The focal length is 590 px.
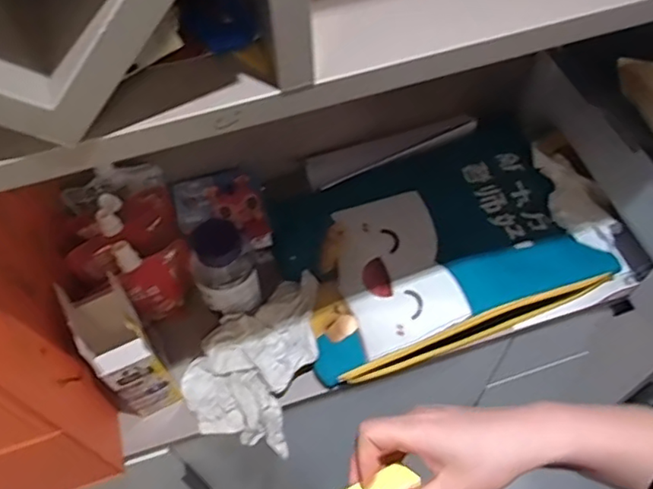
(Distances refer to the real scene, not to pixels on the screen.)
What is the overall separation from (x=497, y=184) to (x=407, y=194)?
10.4 cm

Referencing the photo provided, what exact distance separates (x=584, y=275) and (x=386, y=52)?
392mm

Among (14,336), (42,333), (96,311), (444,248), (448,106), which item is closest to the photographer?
(14,336)

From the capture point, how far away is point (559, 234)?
652mm

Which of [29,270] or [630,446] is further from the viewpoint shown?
[29,270]

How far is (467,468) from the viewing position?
40.0cm

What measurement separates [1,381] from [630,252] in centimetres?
60.0

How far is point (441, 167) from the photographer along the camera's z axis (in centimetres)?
68.4

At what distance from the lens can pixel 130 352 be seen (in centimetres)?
49.3

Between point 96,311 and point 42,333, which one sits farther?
point 96,311

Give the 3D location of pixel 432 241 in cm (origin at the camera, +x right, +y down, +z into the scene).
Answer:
(11.4, -0.4, 63.6)

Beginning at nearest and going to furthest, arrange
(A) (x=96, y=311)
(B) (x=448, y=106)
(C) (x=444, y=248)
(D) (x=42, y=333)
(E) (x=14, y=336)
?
(E) (x=14, y=336) < (D) (x=42, y=333) < (A) (x=96, y=311) < (C) (x=444, y=248) < (B) (x=448, y=106)

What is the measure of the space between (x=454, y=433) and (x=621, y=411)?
123mm

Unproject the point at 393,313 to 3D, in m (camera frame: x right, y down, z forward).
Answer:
(0.068, 0.070, 0.602)

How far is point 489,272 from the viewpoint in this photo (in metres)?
0.62

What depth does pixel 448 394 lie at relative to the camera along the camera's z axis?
0.96 metres

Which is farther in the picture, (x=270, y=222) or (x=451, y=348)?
(x=270, y=222)

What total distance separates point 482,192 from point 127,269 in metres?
0.39

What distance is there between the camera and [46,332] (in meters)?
0.47

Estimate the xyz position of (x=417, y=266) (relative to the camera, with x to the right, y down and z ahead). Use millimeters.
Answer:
(95, 23, 619)

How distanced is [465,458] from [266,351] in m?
0.26

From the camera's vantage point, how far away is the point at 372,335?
59.9 cm

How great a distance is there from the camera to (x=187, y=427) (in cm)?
59.7
